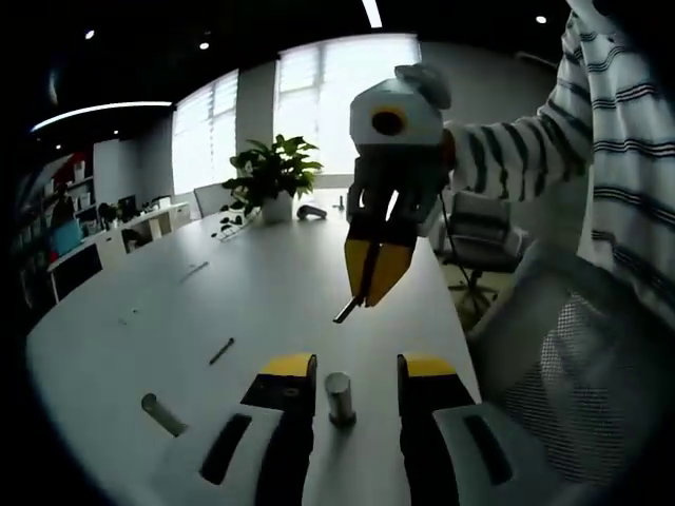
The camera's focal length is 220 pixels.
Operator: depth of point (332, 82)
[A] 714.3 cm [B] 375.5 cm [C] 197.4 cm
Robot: [C]
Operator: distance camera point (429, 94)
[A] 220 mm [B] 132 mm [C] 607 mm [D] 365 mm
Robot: [B]
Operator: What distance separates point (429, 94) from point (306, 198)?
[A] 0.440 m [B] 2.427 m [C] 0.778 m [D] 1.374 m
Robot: [D]
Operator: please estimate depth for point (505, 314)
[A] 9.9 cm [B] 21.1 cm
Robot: [B]
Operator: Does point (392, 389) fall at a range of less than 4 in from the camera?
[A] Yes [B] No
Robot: [B]
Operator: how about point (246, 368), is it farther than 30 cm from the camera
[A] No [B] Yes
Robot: [A]
